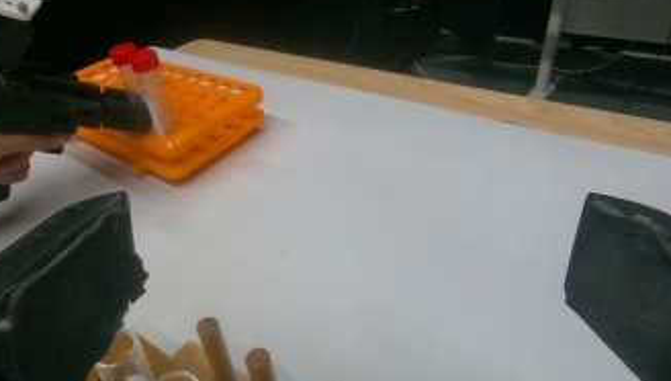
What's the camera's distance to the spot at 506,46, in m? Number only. 2.116
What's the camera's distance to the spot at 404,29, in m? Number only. 1.896
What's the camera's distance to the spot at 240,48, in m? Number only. 0.699
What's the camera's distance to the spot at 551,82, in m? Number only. 1.738
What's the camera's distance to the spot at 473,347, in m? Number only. 0.253
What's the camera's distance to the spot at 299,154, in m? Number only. 0.415
